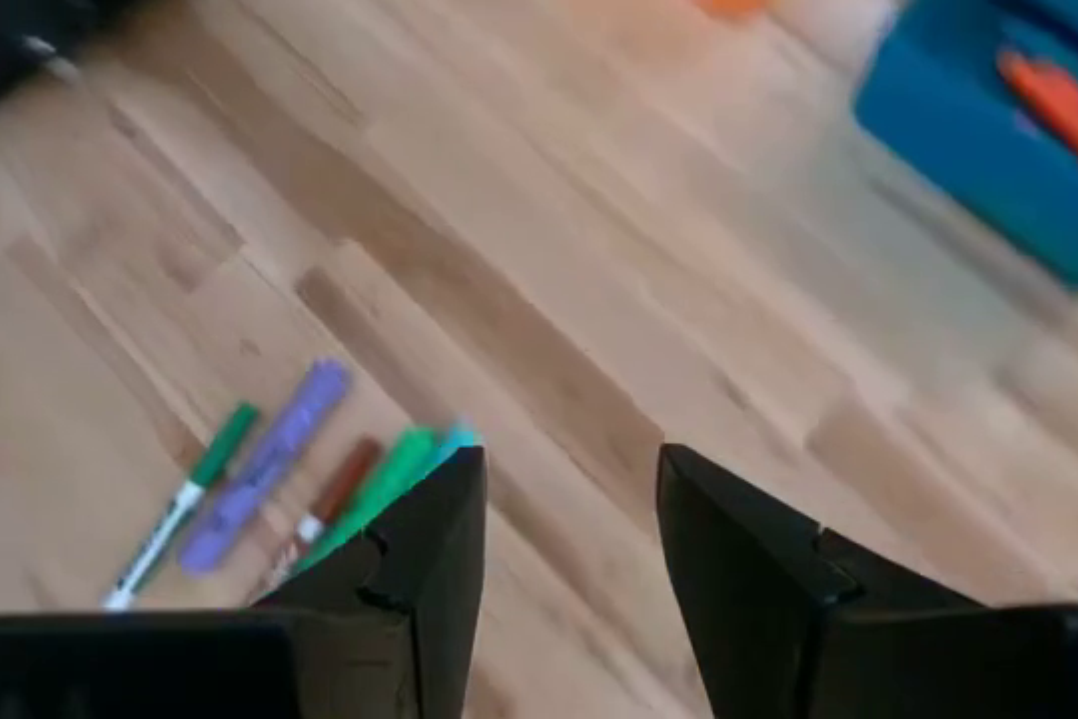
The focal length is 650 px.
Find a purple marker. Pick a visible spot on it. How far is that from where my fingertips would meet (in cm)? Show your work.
Where the fingertips would meet: pixel (578, 471), depth: about 10.9 cm
Purple marker: pixel (326, 382), depth: about 34.1 cm
Forward = object depth - fingertip depth = 34.1 - 10.9 = 23.2 cm
Right of the fingertips: about -11.0 cm
Down from the fingertips: about -0.7 cm
Straight-line distance = sqrt(forward^2 + right^2 + down^2) = sqrt(23.2^2 + (-11.0)^2 + (-0.7)^2) = 25.7 cm
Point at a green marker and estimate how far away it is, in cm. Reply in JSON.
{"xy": [210, 466], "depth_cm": 33.3}
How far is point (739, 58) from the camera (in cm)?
37.7
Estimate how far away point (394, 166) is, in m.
0.37
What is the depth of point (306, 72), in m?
0.39
